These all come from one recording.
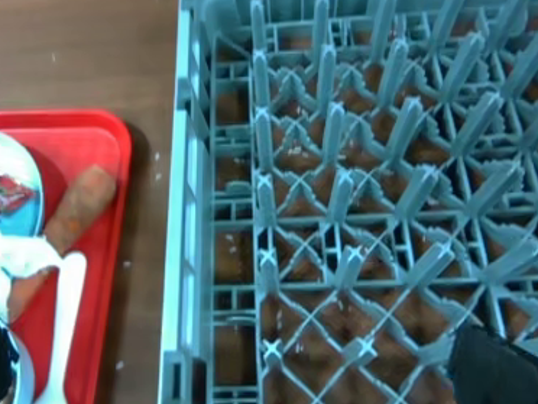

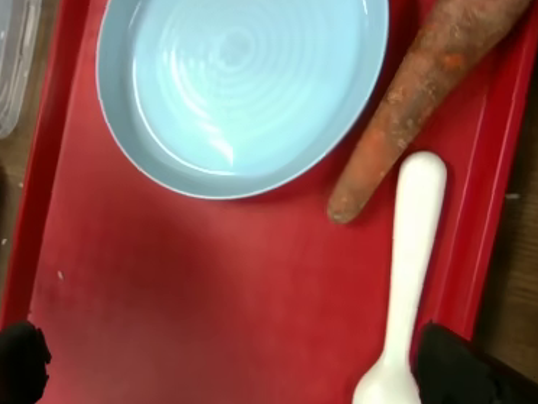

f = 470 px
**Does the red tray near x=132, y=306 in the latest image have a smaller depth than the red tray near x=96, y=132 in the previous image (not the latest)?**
Yes

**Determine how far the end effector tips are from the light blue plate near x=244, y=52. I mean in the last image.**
Roughly 21.8 centimeters

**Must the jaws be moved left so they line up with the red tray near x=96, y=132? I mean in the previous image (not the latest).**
Yes

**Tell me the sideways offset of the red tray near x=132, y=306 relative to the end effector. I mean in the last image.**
Left 6.5 centimeters

